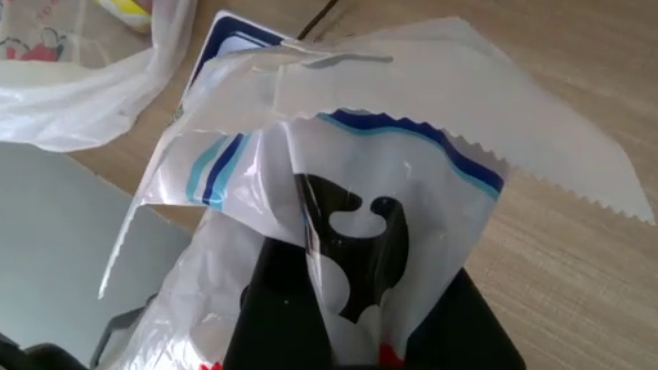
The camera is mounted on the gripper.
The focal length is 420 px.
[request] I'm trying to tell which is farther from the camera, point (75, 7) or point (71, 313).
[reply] point (71, 313)
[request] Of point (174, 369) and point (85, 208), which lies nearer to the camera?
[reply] point (174, 369)
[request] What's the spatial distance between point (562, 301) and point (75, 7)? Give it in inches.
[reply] 21.0
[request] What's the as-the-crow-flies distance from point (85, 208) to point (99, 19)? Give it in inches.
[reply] 37.9
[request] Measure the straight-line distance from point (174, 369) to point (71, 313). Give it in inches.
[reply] 51.8
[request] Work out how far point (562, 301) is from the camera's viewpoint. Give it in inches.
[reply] 12.8
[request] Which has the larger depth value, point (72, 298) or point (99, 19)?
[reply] point (72, 298)
